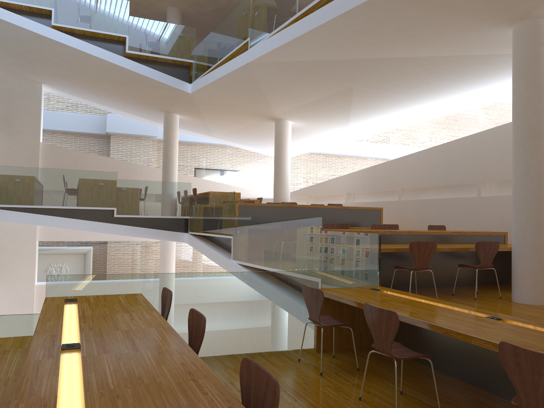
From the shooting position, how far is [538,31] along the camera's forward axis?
5.37 meters

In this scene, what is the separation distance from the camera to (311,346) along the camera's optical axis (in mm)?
4655

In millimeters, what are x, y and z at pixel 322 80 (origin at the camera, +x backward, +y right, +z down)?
(-8486, 914, -2225)

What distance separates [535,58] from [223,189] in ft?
37.3

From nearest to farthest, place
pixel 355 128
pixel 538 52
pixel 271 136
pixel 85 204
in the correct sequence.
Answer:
pixel 538 52 < pixel 85 204 < pixel 355 128 < pixel 271 136

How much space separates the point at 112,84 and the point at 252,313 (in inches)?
355

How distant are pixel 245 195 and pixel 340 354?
1170 centimetres

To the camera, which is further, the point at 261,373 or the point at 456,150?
the point at 456,150

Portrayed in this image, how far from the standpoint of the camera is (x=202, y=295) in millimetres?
4323

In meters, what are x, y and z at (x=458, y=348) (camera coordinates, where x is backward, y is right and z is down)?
(-3.84, 1.52, 1.18)

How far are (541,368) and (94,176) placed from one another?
9.34 m

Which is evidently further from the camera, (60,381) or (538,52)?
(538,52)

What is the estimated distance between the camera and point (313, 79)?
27.8 feet

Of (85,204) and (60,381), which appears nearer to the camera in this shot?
(60,381)

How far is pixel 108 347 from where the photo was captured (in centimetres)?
240

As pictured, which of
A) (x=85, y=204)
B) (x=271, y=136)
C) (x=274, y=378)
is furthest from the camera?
(x=271, y=136)

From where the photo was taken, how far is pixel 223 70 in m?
8.96

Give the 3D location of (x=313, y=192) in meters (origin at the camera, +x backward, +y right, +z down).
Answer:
(-14.11, 1.23, -0.34)

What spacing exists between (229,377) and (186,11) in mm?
12074

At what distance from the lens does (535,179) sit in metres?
5.32

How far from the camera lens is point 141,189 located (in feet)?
33.7

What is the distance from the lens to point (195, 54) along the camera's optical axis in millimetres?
10706

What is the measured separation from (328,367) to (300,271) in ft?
3.13
